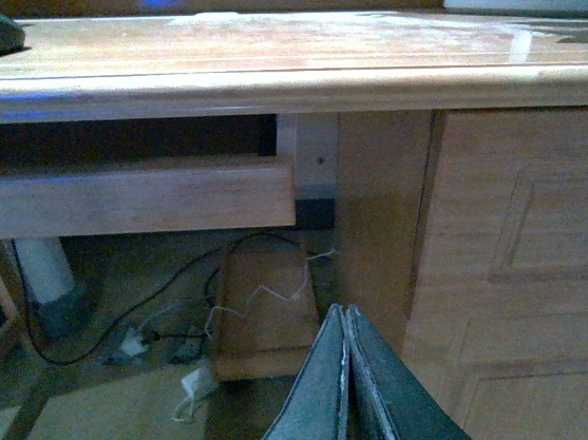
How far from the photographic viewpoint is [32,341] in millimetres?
1099

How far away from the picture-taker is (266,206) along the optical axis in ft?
0.980

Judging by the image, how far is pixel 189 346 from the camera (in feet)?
3.683

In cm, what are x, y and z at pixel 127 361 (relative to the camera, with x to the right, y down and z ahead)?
(-42.9, 36.5, 108.3)

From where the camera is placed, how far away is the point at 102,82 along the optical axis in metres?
0.257

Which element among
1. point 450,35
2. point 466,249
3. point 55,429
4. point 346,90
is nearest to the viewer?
point 346,90

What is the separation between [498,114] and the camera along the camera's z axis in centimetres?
28.7

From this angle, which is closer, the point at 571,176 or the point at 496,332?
the point at 571,176

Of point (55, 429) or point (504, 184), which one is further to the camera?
point (55, 429)

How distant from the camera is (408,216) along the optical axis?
38.1cm

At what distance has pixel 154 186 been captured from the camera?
28.4 centimetres

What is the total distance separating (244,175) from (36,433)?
0.936 metres

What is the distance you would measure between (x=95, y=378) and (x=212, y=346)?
29.9cm

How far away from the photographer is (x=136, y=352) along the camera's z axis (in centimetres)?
110.2

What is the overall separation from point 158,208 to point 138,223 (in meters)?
0.019

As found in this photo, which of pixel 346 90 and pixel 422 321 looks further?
pixel 422 321

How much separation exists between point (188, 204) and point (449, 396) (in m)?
0.363

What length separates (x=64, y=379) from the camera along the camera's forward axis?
1032mm

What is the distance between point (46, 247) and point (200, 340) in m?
0.449

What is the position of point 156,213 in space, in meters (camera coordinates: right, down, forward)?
(-0.095, -0.004, 0.294)

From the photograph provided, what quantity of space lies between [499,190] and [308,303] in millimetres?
869

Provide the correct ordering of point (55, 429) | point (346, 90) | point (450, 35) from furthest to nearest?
point (55, 429) > point (450, 35) > point (346, 90)

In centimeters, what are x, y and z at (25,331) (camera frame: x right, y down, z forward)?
(-69.8, 29.2, 110.1)
